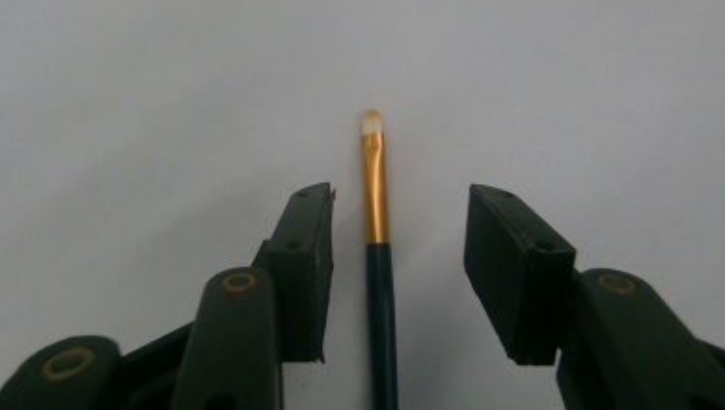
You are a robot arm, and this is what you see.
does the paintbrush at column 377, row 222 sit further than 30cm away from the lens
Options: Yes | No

No

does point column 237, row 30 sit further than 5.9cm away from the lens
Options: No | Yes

Yes

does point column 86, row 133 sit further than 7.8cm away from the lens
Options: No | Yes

Yes

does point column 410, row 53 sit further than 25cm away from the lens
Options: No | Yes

No

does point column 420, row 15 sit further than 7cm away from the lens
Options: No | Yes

Yes

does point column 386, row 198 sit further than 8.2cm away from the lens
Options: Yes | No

Yes

